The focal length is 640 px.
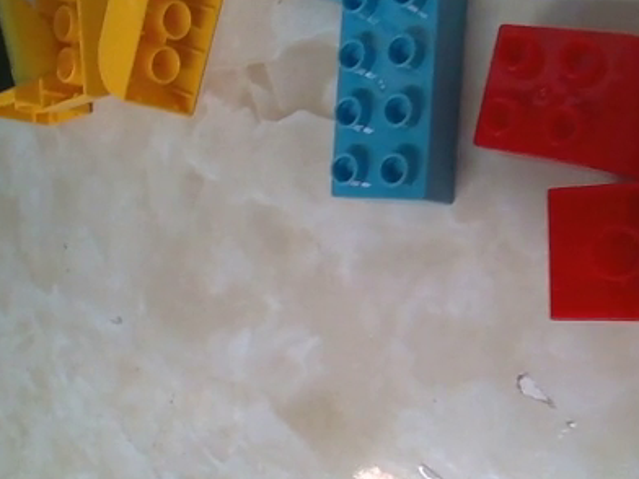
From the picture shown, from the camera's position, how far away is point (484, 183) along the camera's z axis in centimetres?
18.4

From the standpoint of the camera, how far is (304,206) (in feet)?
0.73

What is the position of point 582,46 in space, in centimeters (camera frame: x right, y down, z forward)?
(6.3, -4.6, 15.0)

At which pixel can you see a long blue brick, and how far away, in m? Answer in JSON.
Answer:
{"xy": [398, 83], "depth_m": 0.180}

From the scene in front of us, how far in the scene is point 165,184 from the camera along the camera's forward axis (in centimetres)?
26.4

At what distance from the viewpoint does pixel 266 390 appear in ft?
0.76

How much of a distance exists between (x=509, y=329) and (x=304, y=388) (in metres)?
0.08

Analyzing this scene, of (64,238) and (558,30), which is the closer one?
(558,30)

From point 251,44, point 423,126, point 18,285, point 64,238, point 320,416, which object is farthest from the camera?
point 18,285

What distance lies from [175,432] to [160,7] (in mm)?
158

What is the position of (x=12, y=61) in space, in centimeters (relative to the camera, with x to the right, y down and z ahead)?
(-10.8, -6.3, 24.4)

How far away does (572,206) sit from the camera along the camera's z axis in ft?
0.48

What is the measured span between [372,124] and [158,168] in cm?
11.3

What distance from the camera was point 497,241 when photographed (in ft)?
0.59

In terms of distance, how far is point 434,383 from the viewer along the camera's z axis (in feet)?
0.63

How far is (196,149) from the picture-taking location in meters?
0.25

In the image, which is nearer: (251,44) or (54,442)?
(251,44)

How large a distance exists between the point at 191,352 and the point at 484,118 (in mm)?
150
